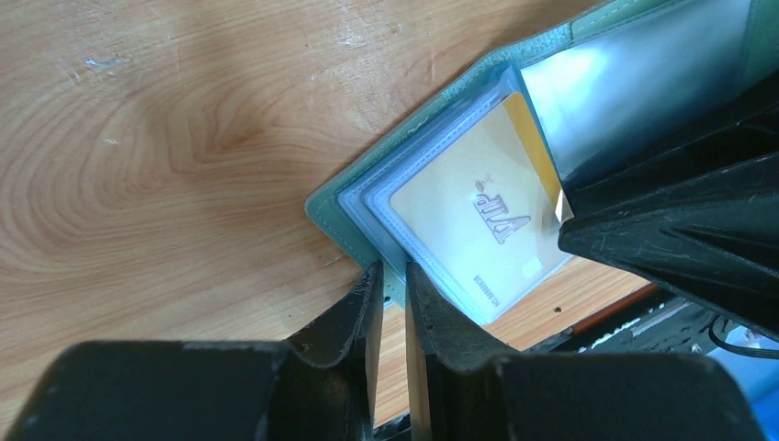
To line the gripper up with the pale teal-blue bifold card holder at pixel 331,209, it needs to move 0.8 inches left.
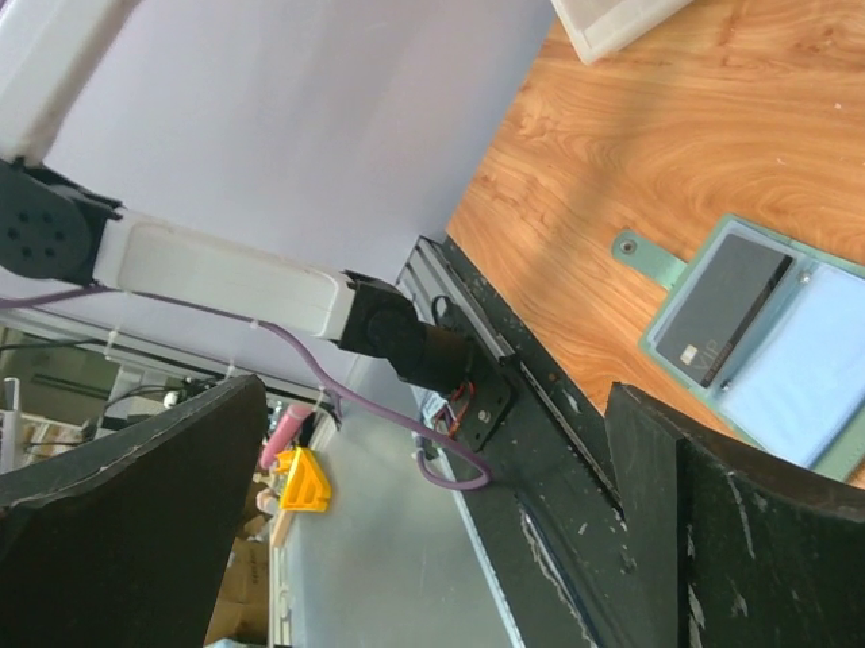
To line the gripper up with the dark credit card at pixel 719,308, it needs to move 6.3 inches right.
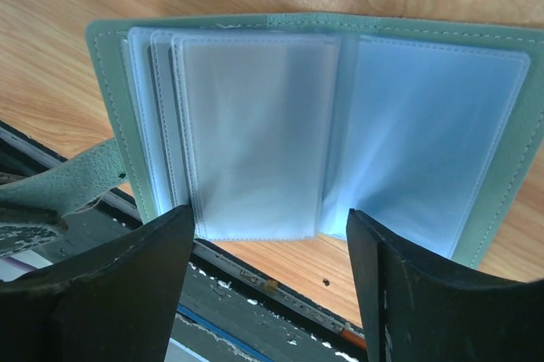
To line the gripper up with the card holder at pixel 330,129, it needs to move 1.0 inches right.
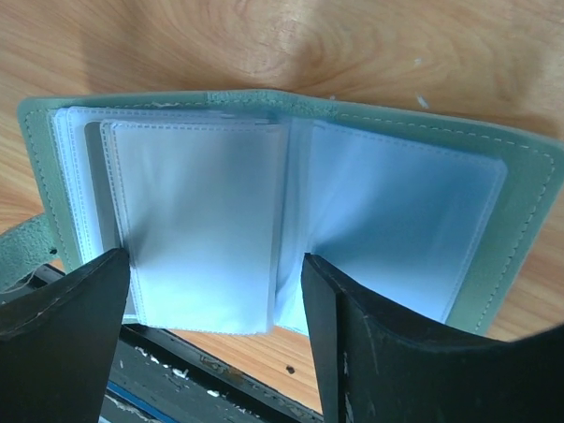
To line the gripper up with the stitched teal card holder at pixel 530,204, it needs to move 3.5 inches right.
